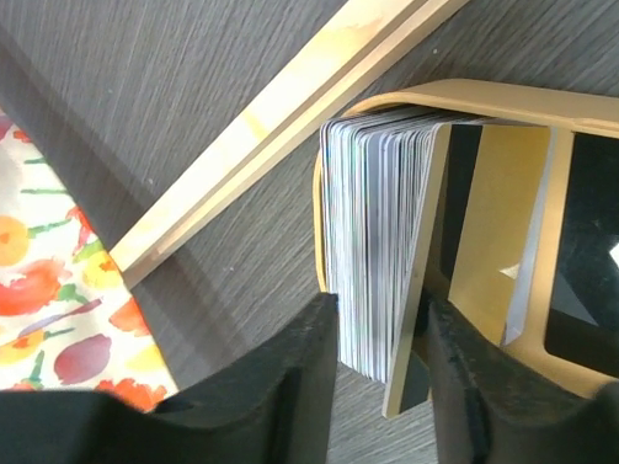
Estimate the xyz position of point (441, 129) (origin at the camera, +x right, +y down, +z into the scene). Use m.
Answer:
(0.032, -0.025, 0.126)

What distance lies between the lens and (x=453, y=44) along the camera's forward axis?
0.176 meters

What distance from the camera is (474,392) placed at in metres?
0.075

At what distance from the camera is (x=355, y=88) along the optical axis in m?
0.194

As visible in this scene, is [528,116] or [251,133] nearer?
[528,116]

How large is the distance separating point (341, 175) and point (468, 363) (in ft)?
0.238

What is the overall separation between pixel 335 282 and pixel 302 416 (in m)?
0.077

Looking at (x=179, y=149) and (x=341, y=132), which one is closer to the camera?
(x=341, y=132)

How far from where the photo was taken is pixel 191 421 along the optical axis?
0.142 ft

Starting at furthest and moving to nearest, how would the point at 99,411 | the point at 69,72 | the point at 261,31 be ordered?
the point at 69,72
the point at 261,31
the point at 99,411

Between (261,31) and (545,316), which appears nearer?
(545,316)

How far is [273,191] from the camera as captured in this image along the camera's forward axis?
0.262 m

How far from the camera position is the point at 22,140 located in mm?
326

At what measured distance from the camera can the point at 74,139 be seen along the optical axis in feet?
1.215

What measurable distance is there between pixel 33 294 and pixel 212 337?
107mm

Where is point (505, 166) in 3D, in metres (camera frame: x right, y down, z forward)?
(0.057, -0.019, 0.148)

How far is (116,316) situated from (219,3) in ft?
0.533

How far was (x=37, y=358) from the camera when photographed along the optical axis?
272mm

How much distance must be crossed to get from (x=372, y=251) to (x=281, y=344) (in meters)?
0.051

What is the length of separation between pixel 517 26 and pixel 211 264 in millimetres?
218

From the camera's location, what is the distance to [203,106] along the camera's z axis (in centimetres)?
27.3

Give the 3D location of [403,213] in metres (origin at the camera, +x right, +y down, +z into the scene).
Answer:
(0.025, -0.005, 0.137)

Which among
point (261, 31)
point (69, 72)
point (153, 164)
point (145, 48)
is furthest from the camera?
point (69, 72)
